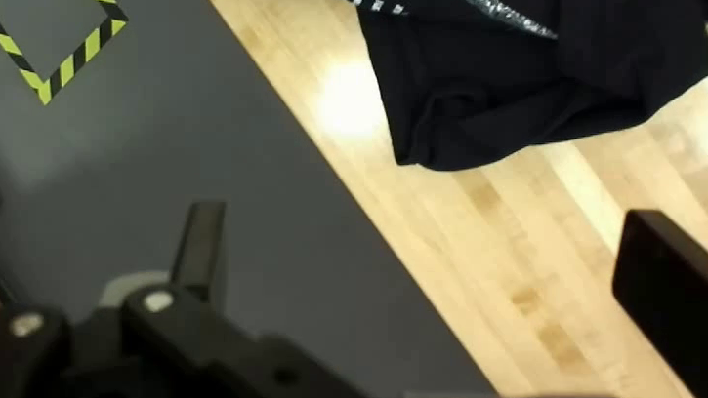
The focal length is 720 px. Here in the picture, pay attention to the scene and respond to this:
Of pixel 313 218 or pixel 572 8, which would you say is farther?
pixel 313 218

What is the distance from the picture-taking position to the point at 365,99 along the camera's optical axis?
2.145 ft

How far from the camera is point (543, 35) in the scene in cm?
54.4

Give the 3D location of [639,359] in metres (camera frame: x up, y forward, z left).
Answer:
(-0.142, 0.671, -0.252)

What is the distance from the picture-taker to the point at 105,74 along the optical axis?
188.5 cm

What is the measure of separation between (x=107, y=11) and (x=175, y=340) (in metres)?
1.877

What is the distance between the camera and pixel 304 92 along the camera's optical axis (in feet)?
2.203

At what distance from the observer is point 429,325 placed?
182.8 cm

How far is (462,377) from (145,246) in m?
0.963

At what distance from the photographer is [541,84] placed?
58.6 cm

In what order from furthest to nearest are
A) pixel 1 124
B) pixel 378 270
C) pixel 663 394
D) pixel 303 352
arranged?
1. pixel 1 124
2. pixel 378 270
3. pixel 663 394
4. pixel 303 352

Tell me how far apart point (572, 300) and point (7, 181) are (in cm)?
200.7

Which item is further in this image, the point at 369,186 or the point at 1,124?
the point at 1,124

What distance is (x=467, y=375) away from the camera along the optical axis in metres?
1.843

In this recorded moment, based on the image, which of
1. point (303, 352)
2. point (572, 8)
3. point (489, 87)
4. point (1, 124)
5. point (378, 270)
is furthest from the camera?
point (1, 124)

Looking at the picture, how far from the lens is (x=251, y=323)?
2.056 metres

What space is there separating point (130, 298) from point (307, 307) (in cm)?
186.9

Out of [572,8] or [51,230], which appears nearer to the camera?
[572,8]

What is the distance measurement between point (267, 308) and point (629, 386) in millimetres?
1420

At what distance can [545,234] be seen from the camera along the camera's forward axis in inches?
25.54

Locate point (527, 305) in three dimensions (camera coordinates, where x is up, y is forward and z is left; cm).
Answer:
(-9.8, 68.4, -15.9)

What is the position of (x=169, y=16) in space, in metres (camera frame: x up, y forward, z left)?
(0.459, 1.739, 0.462)

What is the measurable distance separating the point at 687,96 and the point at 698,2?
10.3 cm
